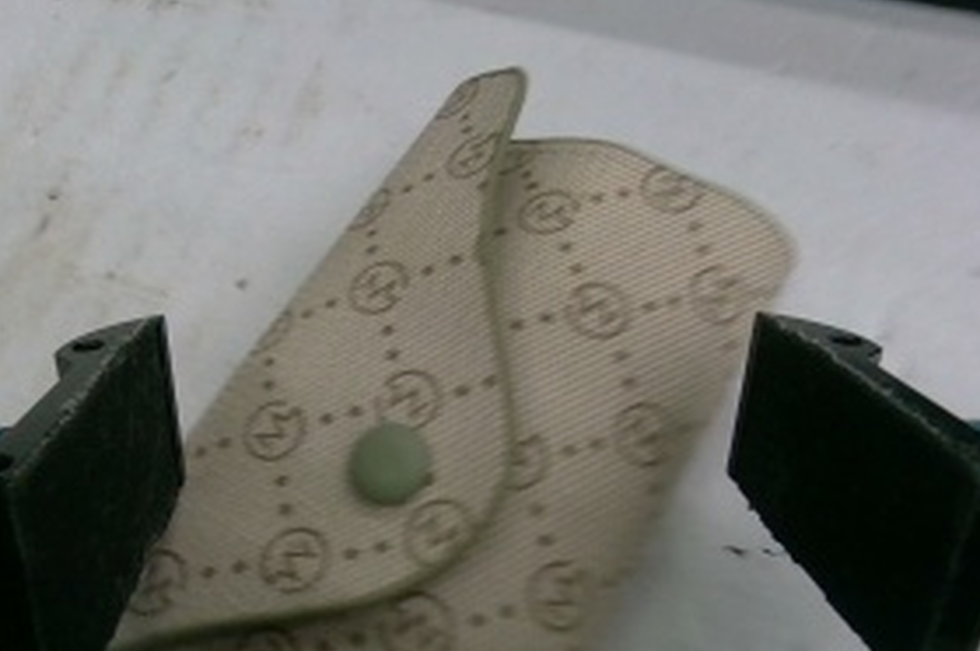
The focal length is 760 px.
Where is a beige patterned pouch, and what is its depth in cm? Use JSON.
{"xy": [439, 442], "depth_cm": 10.4}
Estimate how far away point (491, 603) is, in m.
0.10
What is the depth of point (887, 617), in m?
0.07
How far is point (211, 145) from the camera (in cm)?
15.3
